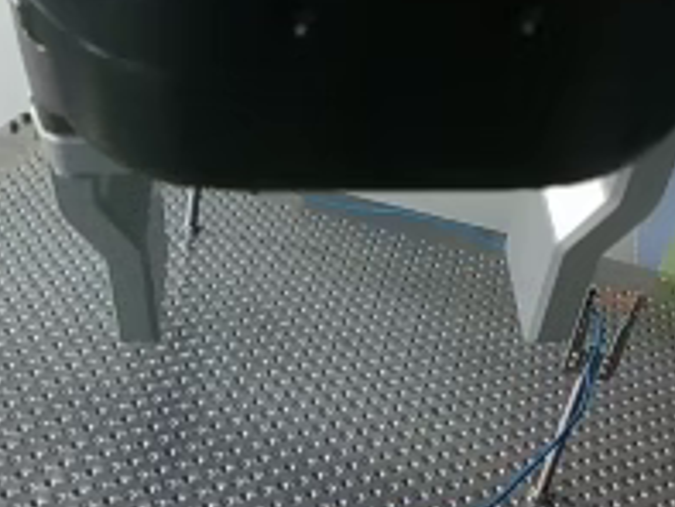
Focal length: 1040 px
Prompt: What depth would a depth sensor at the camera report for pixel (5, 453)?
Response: Roughly 66.4 centimetres

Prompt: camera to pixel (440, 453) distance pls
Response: Roughly 74.9 centimetres

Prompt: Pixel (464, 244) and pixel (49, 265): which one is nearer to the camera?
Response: Pixel (49, 265)

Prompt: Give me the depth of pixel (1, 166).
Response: Roughly 101.3 centimetres

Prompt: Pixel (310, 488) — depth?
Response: Roughly 69.2 centimetres

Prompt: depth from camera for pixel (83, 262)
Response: Roughly 88.6 centimetres

